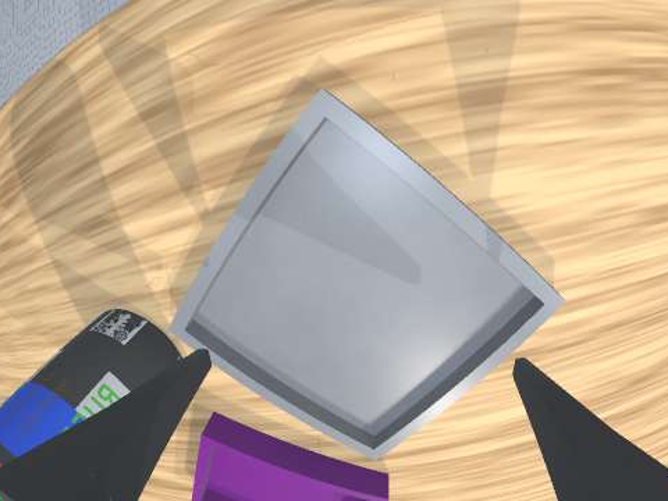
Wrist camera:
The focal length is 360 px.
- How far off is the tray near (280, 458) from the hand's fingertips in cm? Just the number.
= 10.1
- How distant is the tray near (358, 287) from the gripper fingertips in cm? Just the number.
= 3.6
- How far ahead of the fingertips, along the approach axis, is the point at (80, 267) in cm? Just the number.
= 3.6
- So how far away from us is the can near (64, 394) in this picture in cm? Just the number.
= 8.7
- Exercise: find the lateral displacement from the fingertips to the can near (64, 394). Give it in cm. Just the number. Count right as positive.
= -10.8
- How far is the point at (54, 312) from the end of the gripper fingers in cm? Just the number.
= 19.6
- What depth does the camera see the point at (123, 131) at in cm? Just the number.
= 11.8
